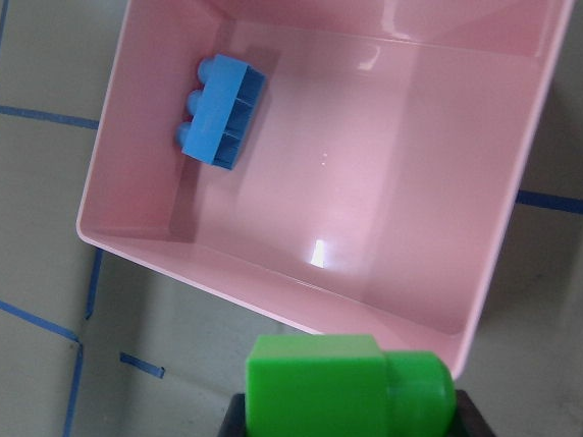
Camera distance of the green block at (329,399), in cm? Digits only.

12.7

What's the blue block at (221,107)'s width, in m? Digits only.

0.060

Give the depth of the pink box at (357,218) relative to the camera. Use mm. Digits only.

407

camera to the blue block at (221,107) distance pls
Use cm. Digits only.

42.4

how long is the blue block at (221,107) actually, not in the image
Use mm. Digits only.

94

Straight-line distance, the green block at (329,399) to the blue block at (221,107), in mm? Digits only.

351

